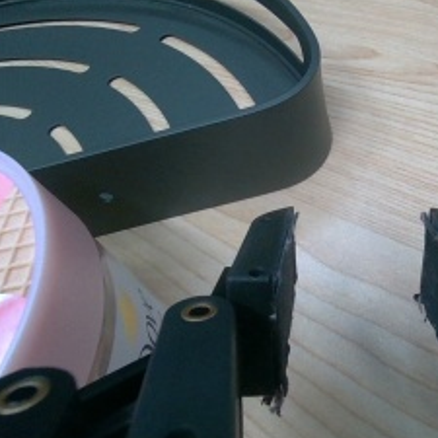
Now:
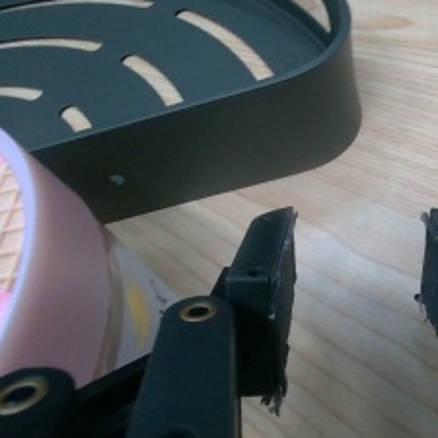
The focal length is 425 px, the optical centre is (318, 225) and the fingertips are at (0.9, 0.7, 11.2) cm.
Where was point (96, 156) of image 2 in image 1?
[88, 176]
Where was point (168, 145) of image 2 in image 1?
[155, 166]
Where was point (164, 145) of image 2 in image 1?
[151, 166]
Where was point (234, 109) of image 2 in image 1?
[219, 134]
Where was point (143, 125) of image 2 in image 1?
[134, 148]
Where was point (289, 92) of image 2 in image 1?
[269, 119]
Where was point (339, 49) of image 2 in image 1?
[312, 79]
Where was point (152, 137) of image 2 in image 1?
[142, 159]
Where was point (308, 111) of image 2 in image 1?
[283, 137]
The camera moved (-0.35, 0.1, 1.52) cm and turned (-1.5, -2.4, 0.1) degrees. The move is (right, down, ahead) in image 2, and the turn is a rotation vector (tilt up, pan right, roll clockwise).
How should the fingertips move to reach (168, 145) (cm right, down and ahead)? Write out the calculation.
In image 1: (155, 166)
Lens distortion: small
With the camera's turn undone = (155, 166) rotated by (1.5, 2.4, -0.1) degrees = (174, 156)
Parallax in y = 156 - 145 = 11 px
Pixels from centre = 156 - 225 = -69 px
Depth = (focal length * move down - pixels from centre * move ahead) / parallax = (425 * 0.1 - (-69) * 1.52) / 11 = (42.5 - (-104.88)) / 11 = 147.38 / 11 = 13.4 cm
Right of the camera = (x - centre x) * depth / focal length = (168 - 318) * 13.4 / 425 = -4.7 cm
Down from the camera = (y - centre y) * depth / focal length = (145 - 225) * 13.4 / 425 = -2.5 cm
Offset = (right, down, depth) - fingertips = (-4.7, -2.5, 13.4) - (0.9, 0.7, 11.2) = (-5.6, -3.2, 2.2) cm
Between the fingers? no
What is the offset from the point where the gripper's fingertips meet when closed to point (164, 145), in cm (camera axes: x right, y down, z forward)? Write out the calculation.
In image 1: (151, 166)
Lens distortion: small
With the camera's turn undone = (151, 166) rotated by (1.5, 2.4, -0.1) degrees = (171, 156)
Parallax in y = 156 - 145 = 11 px
Pixels from centre = 156 - 225 = -69 px
Depth = (focal length * move down - pixels from centre * move ahead) / parallax = (425 * 0.1 - (-69) * 1.52) / 11 = (42.5 - (-104.88)) / 11 = 147.38 / 11 = 13.4 cm
Right of the camera = (x - centre x) * depth / focal length = (164 - 318) * 13.4 / 425 = -4.9 cm
Down from the camera = (y - centre y) * depth / focal length = (145 - 225) * 13.4 / 425 = -2.5 cm
Offset = (right, down, depth) - fingertips = (-4.9, -2.5, 13.4) - (0.9, 0.7, 11.2) = (-5.8, -3.2, 2.2) cm
Between the fingers? no
